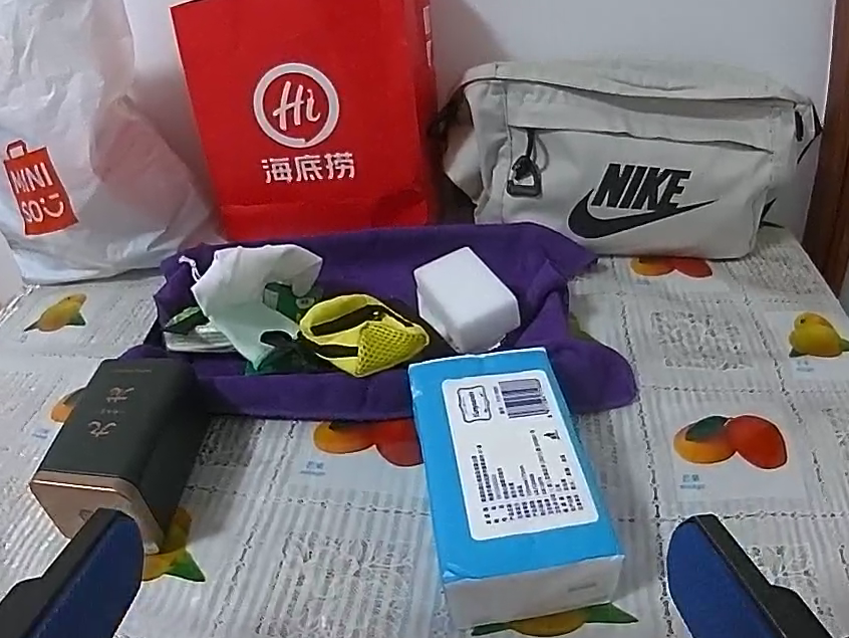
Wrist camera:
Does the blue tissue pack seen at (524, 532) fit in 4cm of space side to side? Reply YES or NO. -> NO
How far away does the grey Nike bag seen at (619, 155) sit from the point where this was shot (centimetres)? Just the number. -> 52.5
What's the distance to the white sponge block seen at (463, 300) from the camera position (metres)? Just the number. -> 0.445
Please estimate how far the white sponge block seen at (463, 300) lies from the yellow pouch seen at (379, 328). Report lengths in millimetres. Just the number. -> 66
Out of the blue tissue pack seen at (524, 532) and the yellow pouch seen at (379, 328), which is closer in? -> blue tissue pack
